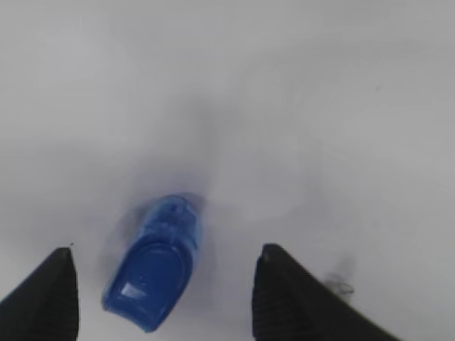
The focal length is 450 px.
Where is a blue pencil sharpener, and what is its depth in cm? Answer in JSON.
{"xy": [156, 261], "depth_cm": 12.5}
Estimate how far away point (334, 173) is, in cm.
15.0
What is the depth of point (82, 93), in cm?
15.3
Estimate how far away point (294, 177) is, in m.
0.151
